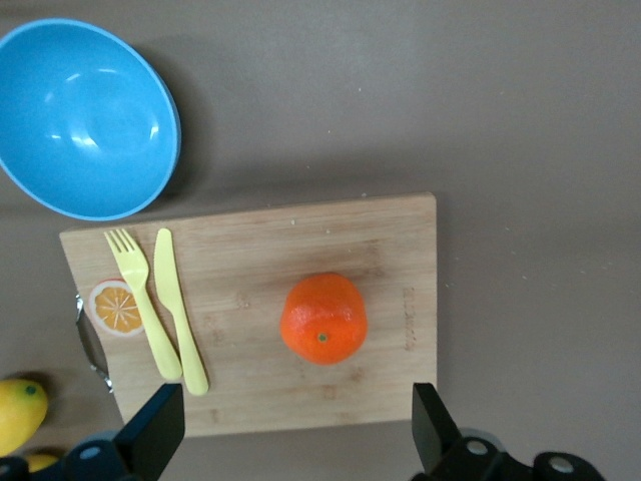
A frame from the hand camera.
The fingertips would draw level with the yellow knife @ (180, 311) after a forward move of 0.191 metres.
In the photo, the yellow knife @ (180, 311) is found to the left of the gripper.
